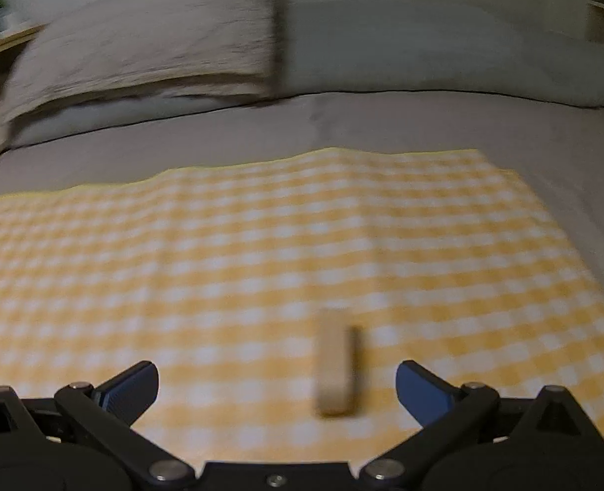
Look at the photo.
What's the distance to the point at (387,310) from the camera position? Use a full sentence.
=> The distance between the lens and the point at (387,310) is 32.4 centimeters.
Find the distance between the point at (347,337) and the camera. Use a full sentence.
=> As far as I can tell, the point at (347,337) is 28.1 centimeters from the camera.
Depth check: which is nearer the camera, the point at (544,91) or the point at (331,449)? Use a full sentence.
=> Out of the point at (544,91) and the point at (331,449), closest to the camera is the point at (331,449).
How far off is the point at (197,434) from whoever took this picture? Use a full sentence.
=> The distance from the camera to the point at (197,434) is 23.9 centimeters.
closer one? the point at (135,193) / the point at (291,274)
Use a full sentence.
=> For the point at (135,193) versus the point at (291,274), closer to the camera is the point at (291,274).
